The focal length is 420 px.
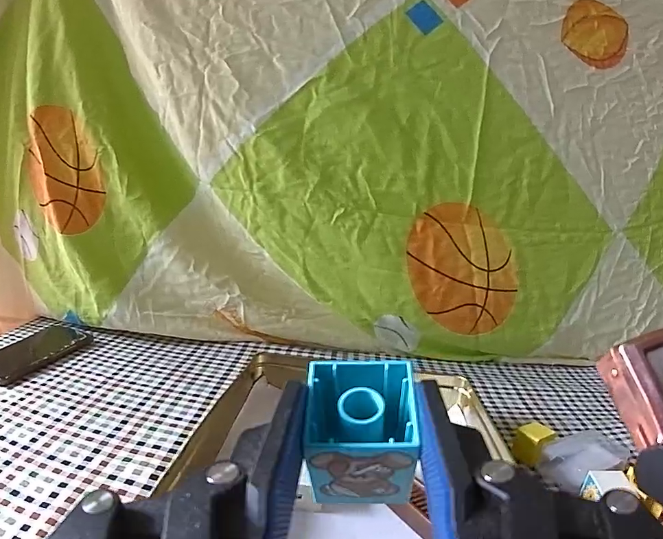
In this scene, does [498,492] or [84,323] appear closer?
[498,492]

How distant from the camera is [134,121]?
0.45 metres

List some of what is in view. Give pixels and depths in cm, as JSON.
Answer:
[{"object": "phone", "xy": [33, 353], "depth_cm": 37.3}, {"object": "basketball-print sheet", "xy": [345, 127], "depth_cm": 45.6}, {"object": "hollow blue toy block", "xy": [360, 422], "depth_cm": 11.0}, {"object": "yellow cube", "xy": [534, 439], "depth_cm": 29.7}]

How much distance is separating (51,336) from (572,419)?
0.61 meters

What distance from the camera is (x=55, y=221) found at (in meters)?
0.44

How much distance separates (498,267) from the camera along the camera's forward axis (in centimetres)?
49.2

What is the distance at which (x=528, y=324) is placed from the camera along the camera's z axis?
50.8cm

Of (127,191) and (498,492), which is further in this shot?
(127,191)

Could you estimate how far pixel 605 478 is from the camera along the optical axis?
226mm

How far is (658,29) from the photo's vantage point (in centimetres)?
45.4

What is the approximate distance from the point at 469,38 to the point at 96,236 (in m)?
0.52

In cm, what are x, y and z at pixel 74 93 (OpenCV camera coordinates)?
(-32.8, -22.4, 42.6)

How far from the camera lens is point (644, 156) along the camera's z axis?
0.48m

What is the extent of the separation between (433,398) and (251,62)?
0.45 m

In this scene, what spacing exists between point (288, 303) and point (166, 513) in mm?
449

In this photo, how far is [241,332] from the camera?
1.704 feet

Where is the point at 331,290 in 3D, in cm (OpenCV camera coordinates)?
(-0.1, 2.5, 50.3)

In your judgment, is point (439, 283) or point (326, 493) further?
point (439, 283)
